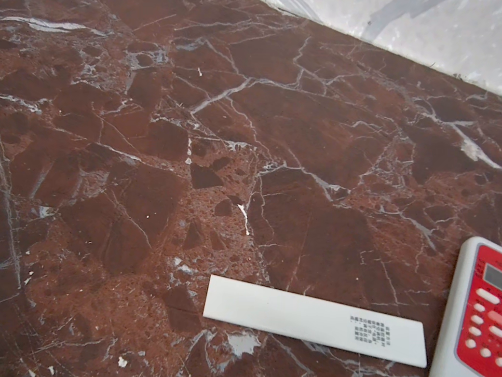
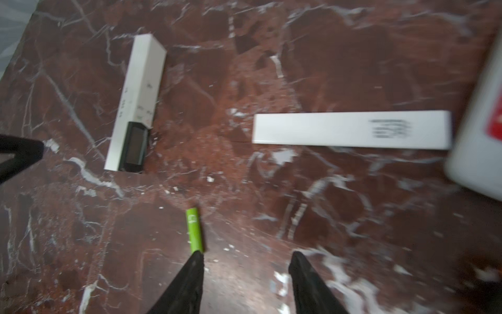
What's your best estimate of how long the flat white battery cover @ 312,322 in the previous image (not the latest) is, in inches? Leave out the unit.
6.0
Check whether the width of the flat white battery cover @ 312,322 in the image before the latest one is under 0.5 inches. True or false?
False
